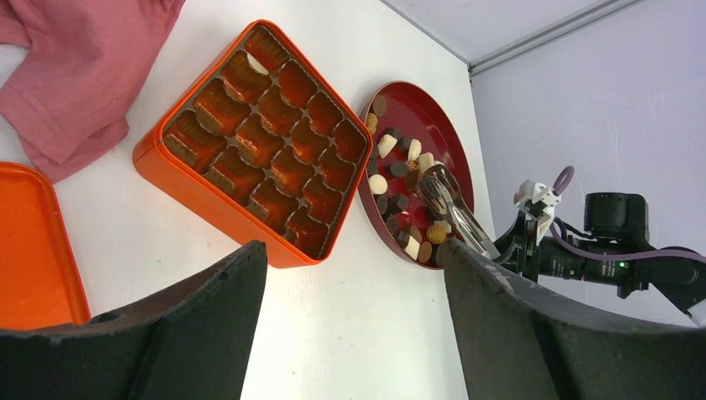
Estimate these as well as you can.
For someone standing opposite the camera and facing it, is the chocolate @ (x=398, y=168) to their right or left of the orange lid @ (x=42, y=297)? left
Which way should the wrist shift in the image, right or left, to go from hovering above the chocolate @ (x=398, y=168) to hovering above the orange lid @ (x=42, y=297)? left
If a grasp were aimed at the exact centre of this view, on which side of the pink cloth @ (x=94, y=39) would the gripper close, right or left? right
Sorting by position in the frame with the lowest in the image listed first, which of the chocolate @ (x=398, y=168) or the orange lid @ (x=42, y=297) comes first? the orange lid
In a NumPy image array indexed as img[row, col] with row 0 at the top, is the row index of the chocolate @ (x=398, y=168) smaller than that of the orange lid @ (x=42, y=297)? yes
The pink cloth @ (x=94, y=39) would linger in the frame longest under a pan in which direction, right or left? left
